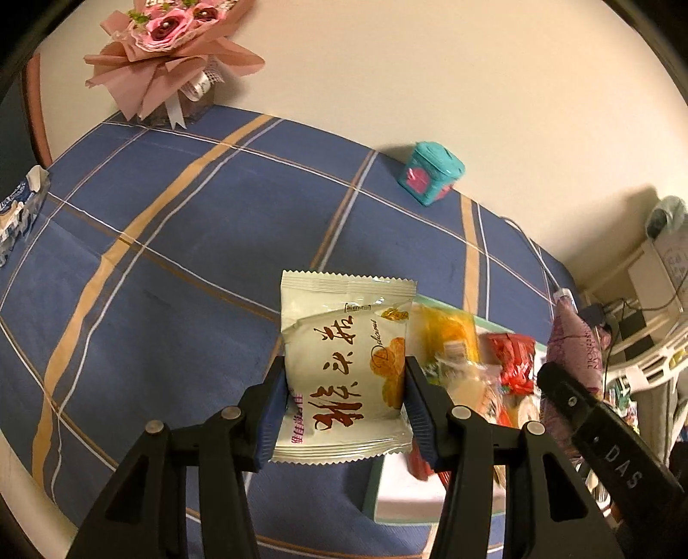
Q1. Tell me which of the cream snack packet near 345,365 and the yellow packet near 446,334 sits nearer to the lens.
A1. Closer: the cream snack packet

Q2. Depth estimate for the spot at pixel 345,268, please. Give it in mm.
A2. The spot at pixel 345,268 sits about 296 millimetres away.

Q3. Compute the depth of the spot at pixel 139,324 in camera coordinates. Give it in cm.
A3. Roughly 19.7 centimetres.

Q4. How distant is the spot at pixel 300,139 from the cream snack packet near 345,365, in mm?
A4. ~432 millimetres

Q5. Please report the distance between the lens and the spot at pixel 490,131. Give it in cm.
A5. About 35.3 centimetres from the camera.

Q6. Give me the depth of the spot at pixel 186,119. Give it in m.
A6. That's 0.352 metres.

